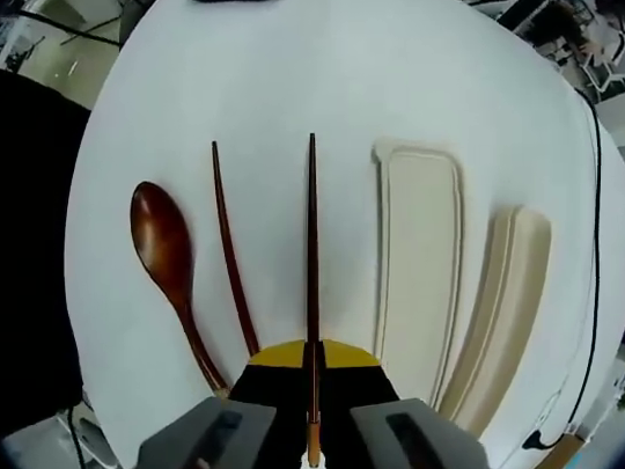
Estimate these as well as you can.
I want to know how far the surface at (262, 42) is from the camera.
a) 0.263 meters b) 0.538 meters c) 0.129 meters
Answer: c
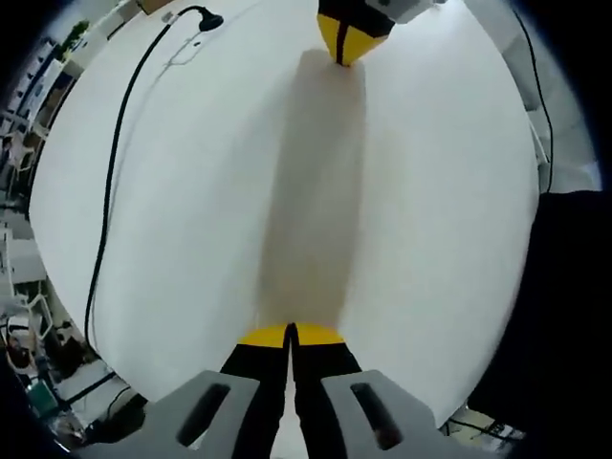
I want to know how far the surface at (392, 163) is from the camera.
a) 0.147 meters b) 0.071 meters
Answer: a
